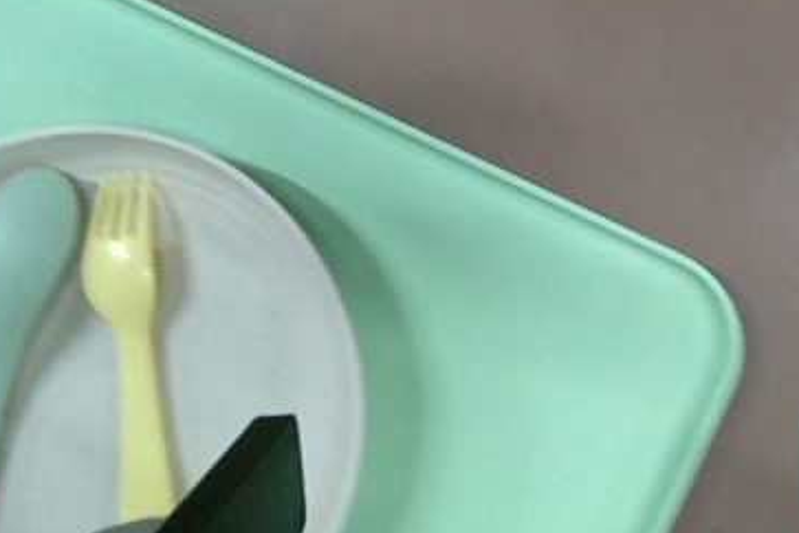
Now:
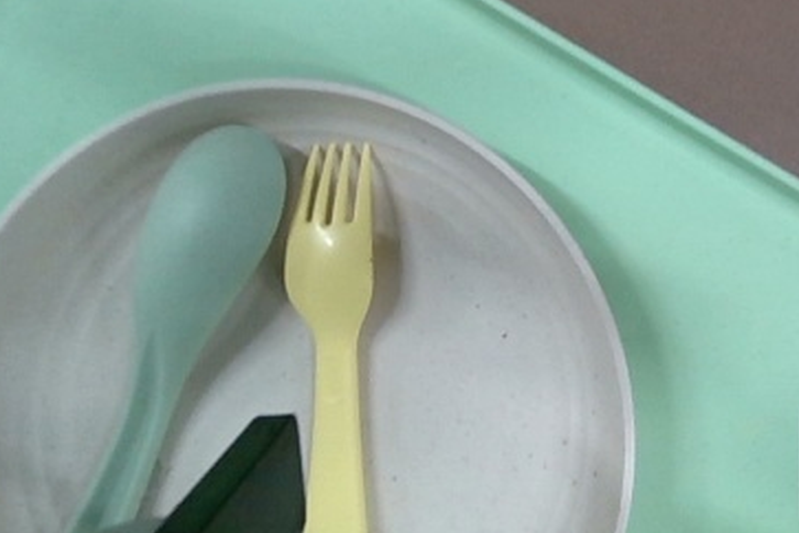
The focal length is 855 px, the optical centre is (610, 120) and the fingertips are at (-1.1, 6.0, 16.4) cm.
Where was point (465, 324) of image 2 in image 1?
[240, 308]
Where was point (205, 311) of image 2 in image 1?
[20, 320]
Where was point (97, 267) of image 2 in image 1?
out of view
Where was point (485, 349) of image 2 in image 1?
[256, 326]
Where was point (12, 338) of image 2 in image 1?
out of view
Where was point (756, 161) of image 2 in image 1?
[456, 153]
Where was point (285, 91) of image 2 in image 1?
[69, 136]
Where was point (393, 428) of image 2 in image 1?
[189, 399]
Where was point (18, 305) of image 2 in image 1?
out of view
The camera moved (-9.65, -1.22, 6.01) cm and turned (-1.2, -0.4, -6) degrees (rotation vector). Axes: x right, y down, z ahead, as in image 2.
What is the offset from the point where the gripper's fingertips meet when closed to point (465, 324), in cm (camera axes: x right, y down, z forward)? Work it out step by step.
In image 1: (240, 308)
Lens distortion: small
Without the rotation = (240, 308) rotated by (1.2, 0.4, 6) degrees = (232, 250)
Shift in x = 232 − 465 = -233 px
Pixels from centre = 232 − 610 = -378 px
Depth = (focal length × move right − pixels from centre × move ahead) / shift = (855 × (-9.65) − (-378) × 6.01) / (-233) = (-8250.75 − (-2271.78)) / (-233) = -5978.97 / (-233) = 25.7 cm
Right of the camera = (x − centre x) × depth / focal length = (465 − 610) × 25.7 / 855 = -4.4 cm
Down from the camera = (y − centre y) × depth / focal length = (324 − 120) × 25.7 / 855 = 6.1 cm
From the fingertips = (right, down, depth) − fingertips = (-4.4, 6.1, 25.7) − (-1.1, 6.0, 16.4) = (-3.3, 0.1, 9.3) cm
Would the fingertips close on that exact spot? no
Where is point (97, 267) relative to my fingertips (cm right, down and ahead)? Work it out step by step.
In image 1: out of view, so can't triangulate
Depth ≈ 24.8 cm
Right of the camera = (x − centre x) × depth / focal length = (97 − 610) × 24.8 / 855 = -14.9 cm
Down from the camera = (y − centre y) × depth / focal length = (267 − 120) × 24.8 / 855 = 4.3 cm
From the fingertips = (right, down, depth) − fingertips = (-14.9, 4.3, 24.8) − (-1.1, 6.0, 16.4) = (-13.8, -1.7, 8.4) cm
Would the fingertips close on that exact spot? no
